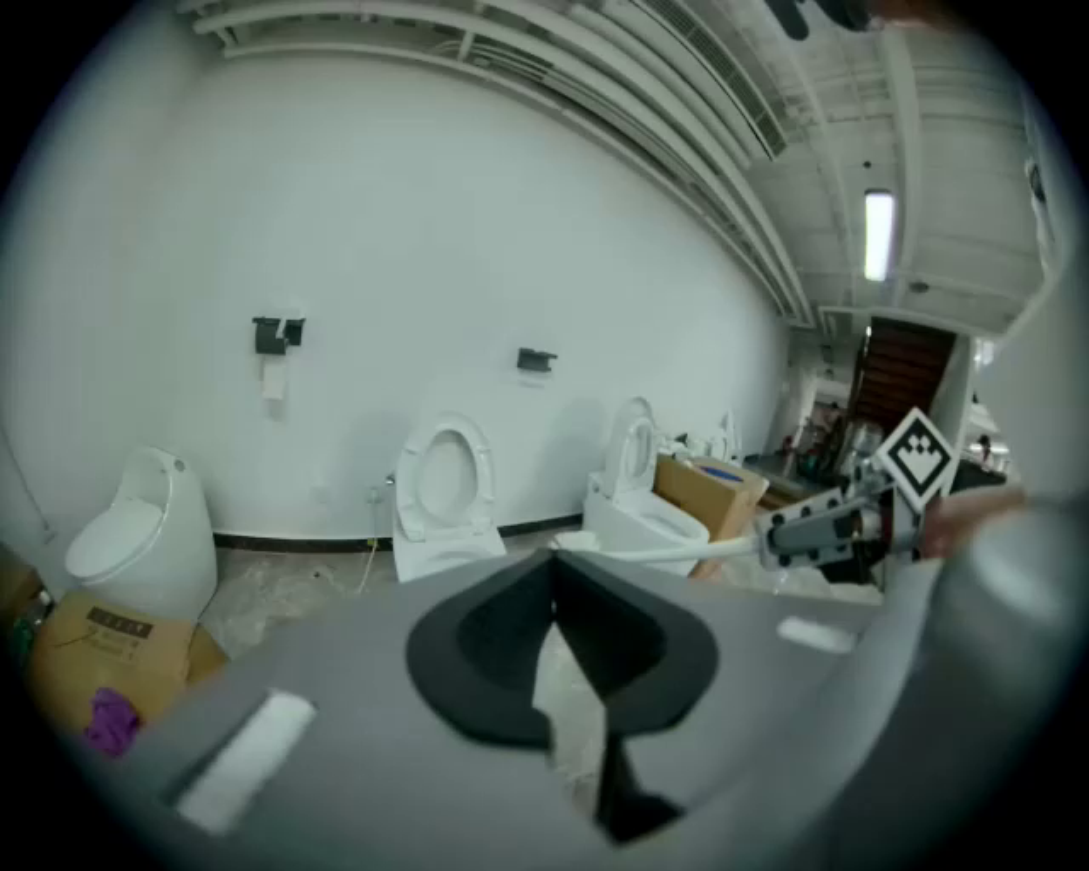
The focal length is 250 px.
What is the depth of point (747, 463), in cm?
341.1
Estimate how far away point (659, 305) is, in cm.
162.7
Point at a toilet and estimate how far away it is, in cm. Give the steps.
Pixel: (443, 500)
Opposite edges: (394, 502), (493, 487)
Span in the image = √((493 - 394)² + (502 - 487)²) = 100 px
Physical span ≈ 35.3 cm
Distance from the camera = focal length × physical span / span in the image = 250 × 35.3 / 100 = 88.2 cm
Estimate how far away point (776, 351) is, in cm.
316.6
